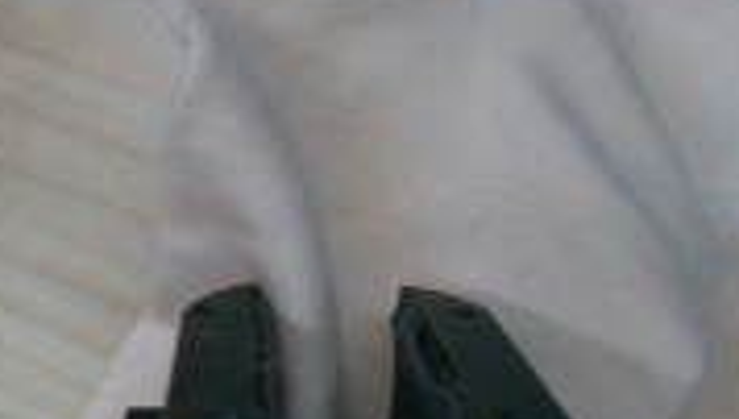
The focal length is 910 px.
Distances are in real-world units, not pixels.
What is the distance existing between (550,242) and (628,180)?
1.5 centimetres

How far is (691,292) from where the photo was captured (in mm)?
124

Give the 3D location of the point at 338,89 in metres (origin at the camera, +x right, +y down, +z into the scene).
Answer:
(-0.005, -0.017, 0.132)

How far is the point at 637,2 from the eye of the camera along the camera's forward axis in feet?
0.509

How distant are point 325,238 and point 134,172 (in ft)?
0.127

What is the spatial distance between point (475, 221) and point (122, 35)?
7.0cm

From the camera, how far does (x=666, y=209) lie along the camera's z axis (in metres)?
0.127

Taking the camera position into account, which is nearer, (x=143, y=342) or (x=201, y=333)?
(x=201, y=333)

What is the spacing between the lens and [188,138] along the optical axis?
12.6 centimetres

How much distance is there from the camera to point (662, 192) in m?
0.128

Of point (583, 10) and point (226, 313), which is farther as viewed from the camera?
point (583, 10)

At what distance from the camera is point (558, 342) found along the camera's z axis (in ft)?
0.391

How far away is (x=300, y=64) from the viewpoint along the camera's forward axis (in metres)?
0.133

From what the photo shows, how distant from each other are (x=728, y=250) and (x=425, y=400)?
0.227ft

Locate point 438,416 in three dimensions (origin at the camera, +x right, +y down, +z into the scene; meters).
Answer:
(0.006, 0.019, 0.083)

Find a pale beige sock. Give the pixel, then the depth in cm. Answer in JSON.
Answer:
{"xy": [475, 138], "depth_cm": 12.7}

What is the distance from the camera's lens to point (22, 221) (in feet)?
0.474

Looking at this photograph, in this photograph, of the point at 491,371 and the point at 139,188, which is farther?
the point at 139,188
